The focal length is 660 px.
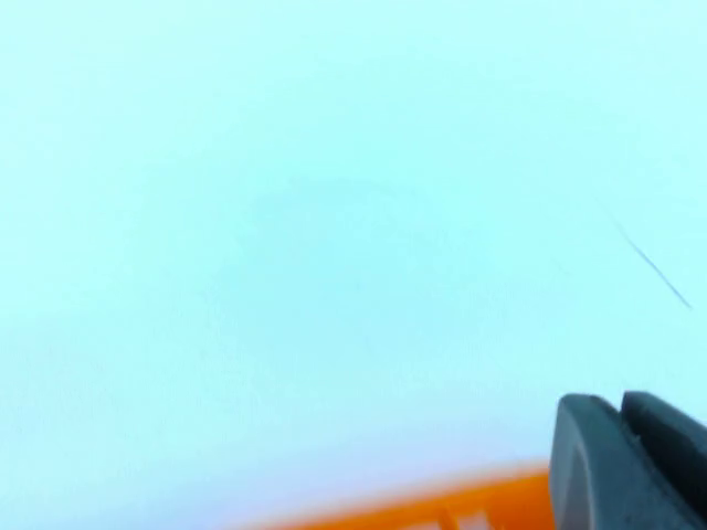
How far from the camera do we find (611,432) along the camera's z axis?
0.094 metres

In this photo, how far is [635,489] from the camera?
0.262ft

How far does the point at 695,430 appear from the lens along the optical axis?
0.096m

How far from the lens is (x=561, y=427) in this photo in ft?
0.361

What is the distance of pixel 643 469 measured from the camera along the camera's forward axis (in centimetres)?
8.4

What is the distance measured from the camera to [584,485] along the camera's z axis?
0.092 meters

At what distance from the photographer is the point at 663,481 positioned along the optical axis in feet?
0.270
